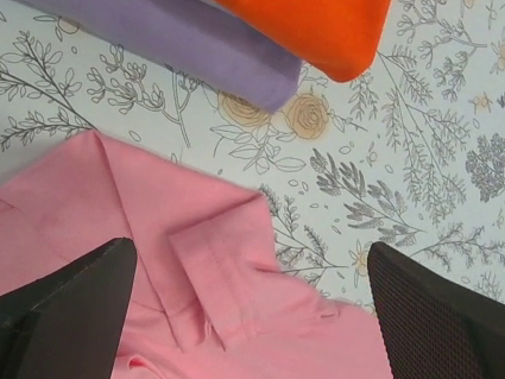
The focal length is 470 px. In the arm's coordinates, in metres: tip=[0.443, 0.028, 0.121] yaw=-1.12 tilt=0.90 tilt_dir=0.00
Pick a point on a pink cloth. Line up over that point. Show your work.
Pink cloth: at (246, 373)
Going straight down, the gripper lands at: (153, 211)
Gap right in the image ≈ 0.056 m
Gap up in the image ≈ -0.102 m
Image right, in the arm's axes = (cos(yaw), sin(yaw)) = (cos(-1.12), sin(-1.12)) = (0.436, -0.900)
Image up, in the arm's axes = (-sin(yaw), cos(yaw)) = (0.900, 0.436)
Move = gap right × image right + gap up × image up = 0.056 × (0.436, -0.900) + (-0.102) × (0.900, 0.436) = (-0.067, -0.095) m
New position = tip + move = (0.443, 0.028) + (-0.067, -0.095) = (0.376, -0.067) m
Distance to move = √((-0.067)² + (-0.095)²) = 0.116 m
Already lined up (within 0.02 m)? 0.116 ≥ 0.02, so no
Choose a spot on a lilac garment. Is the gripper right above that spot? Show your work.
Lilac garment: at (131, 10)
Going straight down, the gripper lands at: (153, 211)
Gap right in the image ≈ -0.017 m
Gap up in the image ≈ 0.091 m
Image right, in the arm's axes = (cos(yaw), sin(yaw)) = (cos(-1.12), sin(-1.12)) = (0.436, -0.900)
Image up, in the arm's axes = (-sin(yaw), cos(yaw)) = (0.900, 0.436)
Move = gap right × image right + gap up × image up = -0.017 × (0.436, -0.900) + 0.091 × (0.900, 0.436) = (0.074, 0.055) m
New position = tip + move = (0.443, 0.028) + (0.074, 0.055) = (0.517, 0.083) m
Distance to move = √(0.074² + 0.055²) = 0.092 m
Lined up (within 0.02 m)? 0.092 ≥ 0.02, so no
